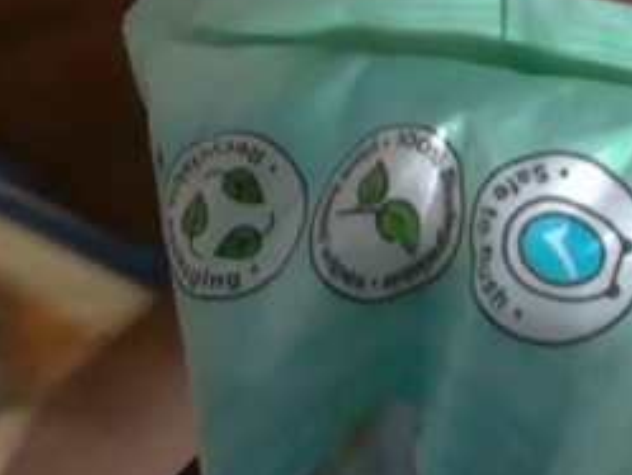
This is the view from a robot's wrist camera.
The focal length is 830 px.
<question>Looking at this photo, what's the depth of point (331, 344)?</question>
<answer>It's 6.9 cm away.</answer>
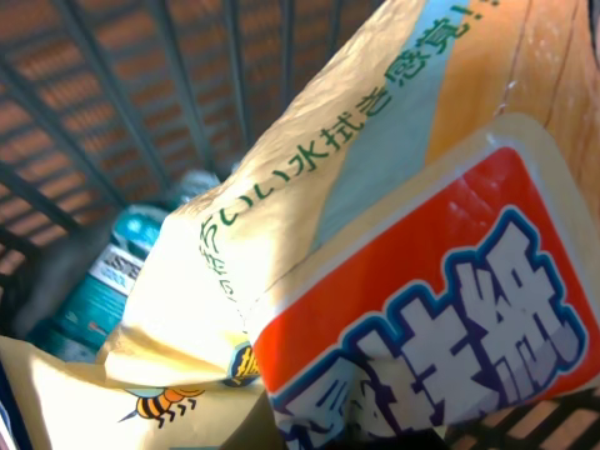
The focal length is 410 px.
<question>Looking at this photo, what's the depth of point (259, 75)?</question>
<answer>It's 27.8 cm away.</answer>
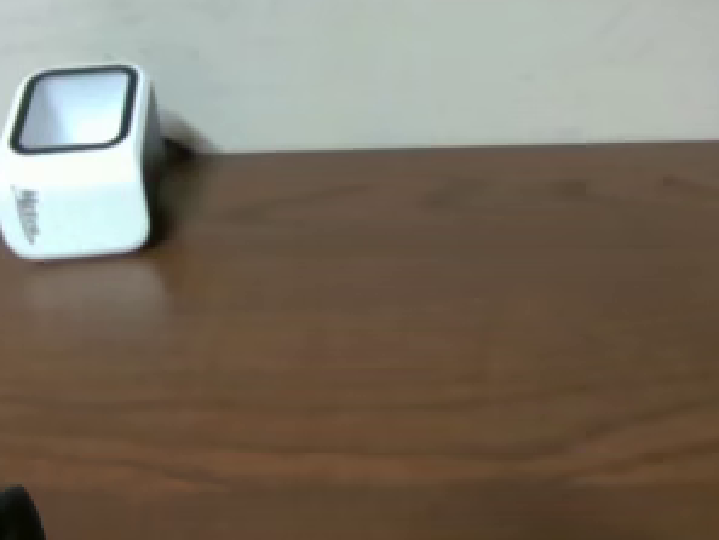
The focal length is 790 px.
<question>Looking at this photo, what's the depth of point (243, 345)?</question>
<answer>It's 39.9 cm away.</answer>
